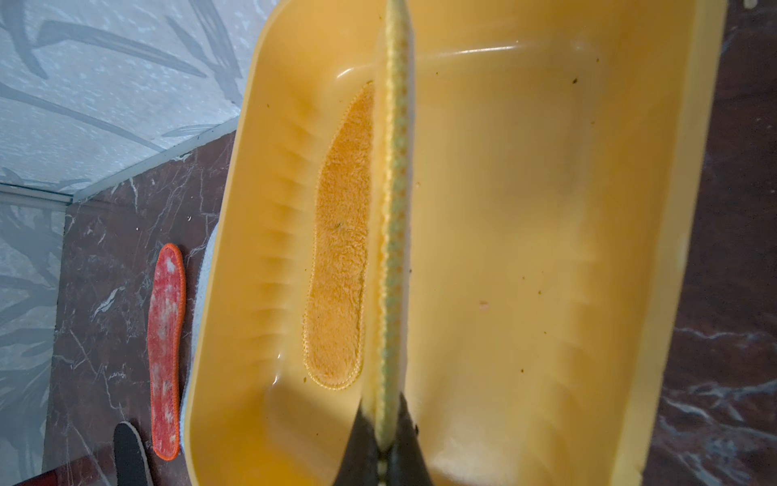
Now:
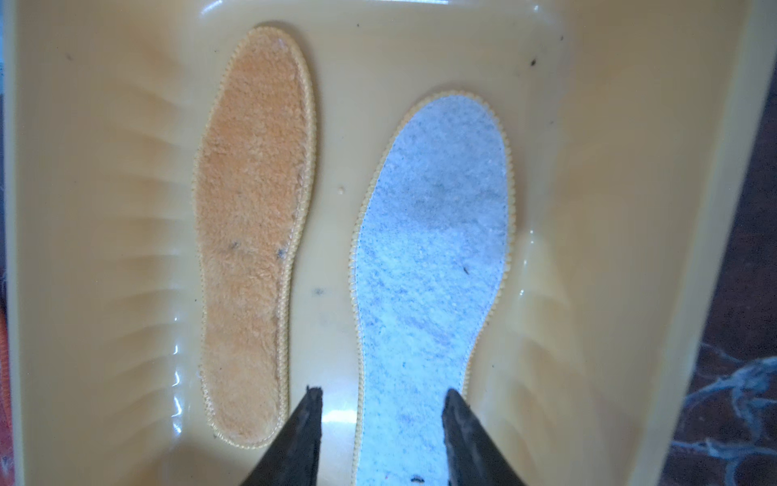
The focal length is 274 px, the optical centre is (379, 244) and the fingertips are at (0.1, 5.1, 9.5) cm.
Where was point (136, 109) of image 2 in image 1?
[292, 136]
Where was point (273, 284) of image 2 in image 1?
[363, 252]
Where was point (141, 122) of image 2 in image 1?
[293, 145]
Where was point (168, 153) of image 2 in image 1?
[304, 165]
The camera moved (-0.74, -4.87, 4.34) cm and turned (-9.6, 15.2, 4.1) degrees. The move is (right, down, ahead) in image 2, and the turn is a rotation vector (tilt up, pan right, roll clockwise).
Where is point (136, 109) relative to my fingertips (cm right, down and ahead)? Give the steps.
Same point in image 1: (292, 136)
Lens distortion: small, but non-square pixels can throw off triangulation
Depth by eye ≈ 14.8 cm
Right of the camera ≈ -13.1 cm
Down from the camera ≈ -6.8 cm
From the fingertips = (right, down, depth) - fingertips = (-13.1, -6.8, 14.8) - (0.1, 5.1, 9.5) = (-13.2, -11.9, 5.3) cm
Between the fingers? no
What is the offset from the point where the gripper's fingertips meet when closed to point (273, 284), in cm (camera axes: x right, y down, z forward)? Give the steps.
Same point in image 1: (363, 252)
Lens distortion: small
With the camera's turn undone = (363, 252) rotated by (9.6, -15.2, -4.1) degrees = (285, 209)
Parallax in y = 209 - 284 = -75 px
Pixels from centre = 209 - 244 = -35 px
Depth = (focal length × move down - pixels from centre × move ahead) / parallax = (274 × (-4.87) - (-35) × 4.34) / (-75) = (-1334.38 - (-151.9)) / (-75) = -1182.48 / (-75) = 15.8 cm
Right of the camera ≈ -6.1 cm
Down from the camera ≈ 2.1 cm
From the fingertips = (right, down, depth) - fingertips = (-6.1, 2.1, 15.8) - (0.1, 5.1, 9.5) = (-6.2, -3.0, 6.3) cm
Between the fingers? no
